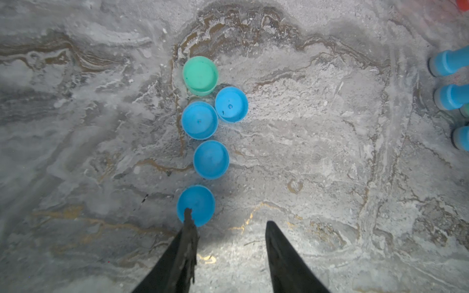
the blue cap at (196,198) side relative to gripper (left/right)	left
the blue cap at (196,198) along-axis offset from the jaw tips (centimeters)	2.3
